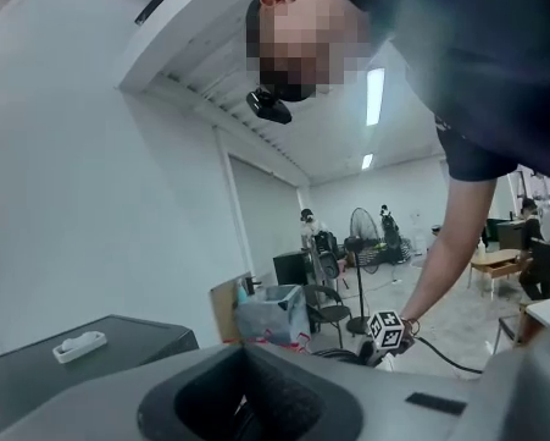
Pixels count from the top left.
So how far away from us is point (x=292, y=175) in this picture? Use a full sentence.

Along the camera's viewing axis, point (x=292, y=175) is 4.75 m out.

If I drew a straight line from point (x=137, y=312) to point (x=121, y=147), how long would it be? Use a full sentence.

The Euclidean distance from point (x=137, y=312) to point (x=121, y=147) measures 1.13 m.

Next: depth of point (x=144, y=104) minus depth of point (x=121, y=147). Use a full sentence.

Subtracting the depth of point (x=121, y=147) from that of point (x=144, y=104) gives 0.25 m.

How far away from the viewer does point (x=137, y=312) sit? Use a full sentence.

The camera's distance to point (x=137, y=312) comes out to 0.80 m.

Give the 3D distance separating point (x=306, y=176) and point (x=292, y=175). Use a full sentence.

The distance of point (x=306, y=176) from point (x=292, y=175) is about 1.06 m.

